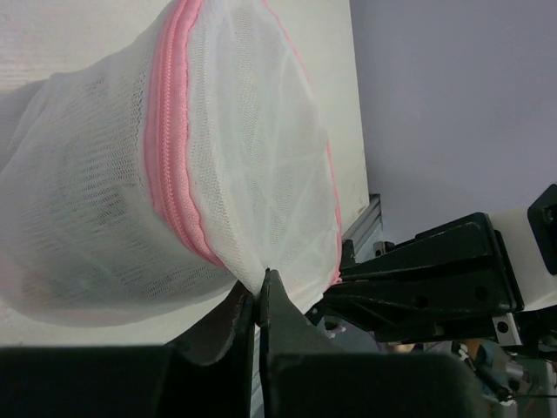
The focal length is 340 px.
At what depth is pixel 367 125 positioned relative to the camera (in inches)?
29.90

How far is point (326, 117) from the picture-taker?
1.900 feet

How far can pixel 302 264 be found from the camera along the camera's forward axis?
182 millimetres

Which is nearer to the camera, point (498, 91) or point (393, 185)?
point (498, 91)

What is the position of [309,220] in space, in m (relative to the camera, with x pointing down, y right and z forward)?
(0.005, 0.015, 0.196)

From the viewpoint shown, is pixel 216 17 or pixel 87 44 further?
pixel 87 44

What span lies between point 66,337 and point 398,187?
2.302 ft

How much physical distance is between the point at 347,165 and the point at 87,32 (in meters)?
0.496

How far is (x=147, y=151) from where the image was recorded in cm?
10.8

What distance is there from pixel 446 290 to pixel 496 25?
601 millimetres

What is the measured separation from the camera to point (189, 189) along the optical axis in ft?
0.349

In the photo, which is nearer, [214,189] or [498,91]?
[214,189]

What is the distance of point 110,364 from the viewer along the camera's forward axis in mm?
32

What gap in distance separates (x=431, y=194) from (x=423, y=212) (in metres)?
0.047

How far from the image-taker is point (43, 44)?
224 millimetres

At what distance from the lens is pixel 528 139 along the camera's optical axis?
0.625m

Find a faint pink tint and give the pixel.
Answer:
(35,296)

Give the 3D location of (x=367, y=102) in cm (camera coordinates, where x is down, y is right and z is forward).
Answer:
(-23.9, 18.3, 73.9)
